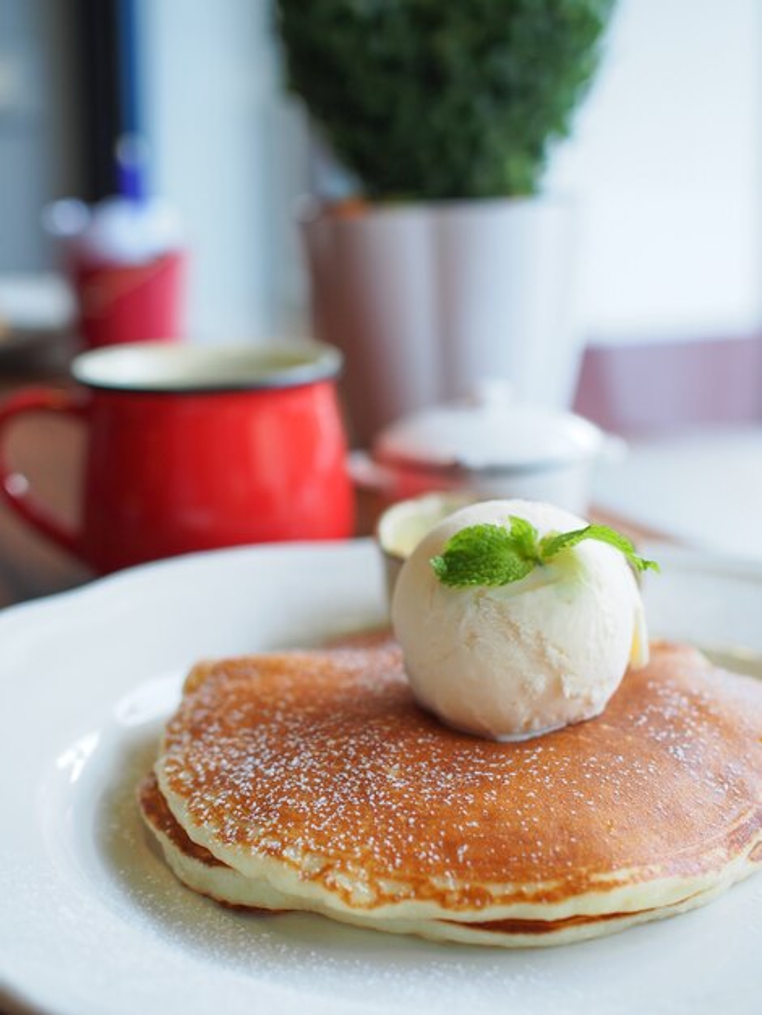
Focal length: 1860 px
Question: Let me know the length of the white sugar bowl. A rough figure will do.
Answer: It's 10 cm long.

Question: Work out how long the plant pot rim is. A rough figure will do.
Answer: About 12 cm, I think.

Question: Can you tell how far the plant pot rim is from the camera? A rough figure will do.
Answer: Roughly 77 cm from the viewpoint.

